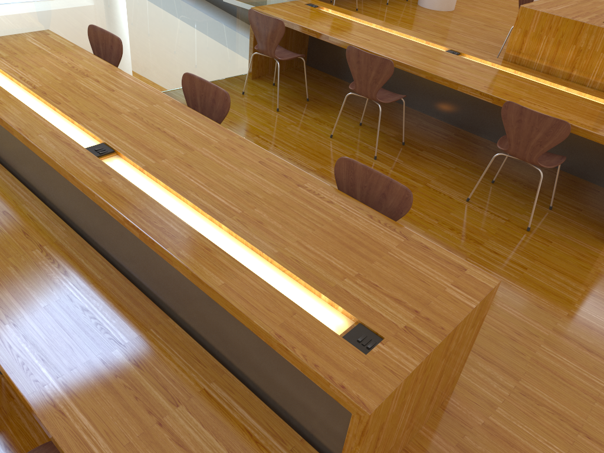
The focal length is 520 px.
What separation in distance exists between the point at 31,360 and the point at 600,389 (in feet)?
7.30

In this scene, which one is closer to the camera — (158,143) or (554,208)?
(158,143)

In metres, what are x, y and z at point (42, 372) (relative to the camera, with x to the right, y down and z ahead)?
(-0.83, 0.47, 1.67)

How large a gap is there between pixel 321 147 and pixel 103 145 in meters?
1.81

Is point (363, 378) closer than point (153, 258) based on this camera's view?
Yes

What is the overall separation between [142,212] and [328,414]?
3.18 feet

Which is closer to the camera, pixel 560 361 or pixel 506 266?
pixel 560 361

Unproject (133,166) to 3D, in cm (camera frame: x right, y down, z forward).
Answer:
(-71, -25, 218)

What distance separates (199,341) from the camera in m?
1.85

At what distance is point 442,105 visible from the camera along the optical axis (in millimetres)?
4297

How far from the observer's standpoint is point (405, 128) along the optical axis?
164 inches

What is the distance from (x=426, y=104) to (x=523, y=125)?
1.55m

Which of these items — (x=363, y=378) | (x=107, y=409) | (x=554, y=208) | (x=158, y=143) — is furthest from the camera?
(x=554, y=208)

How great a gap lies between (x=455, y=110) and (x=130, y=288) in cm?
315

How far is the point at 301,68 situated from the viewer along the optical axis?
503cm

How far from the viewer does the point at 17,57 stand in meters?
2.96

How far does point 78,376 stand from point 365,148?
266 cm

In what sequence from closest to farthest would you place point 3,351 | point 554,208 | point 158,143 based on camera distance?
point 3,351, point 158,143, point 554,208

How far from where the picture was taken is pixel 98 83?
2777mm

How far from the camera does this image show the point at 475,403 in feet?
6.88

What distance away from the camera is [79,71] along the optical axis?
289 cm

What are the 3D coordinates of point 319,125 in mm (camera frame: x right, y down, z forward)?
(134, -776, 4037)

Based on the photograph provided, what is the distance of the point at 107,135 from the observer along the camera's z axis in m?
2.32
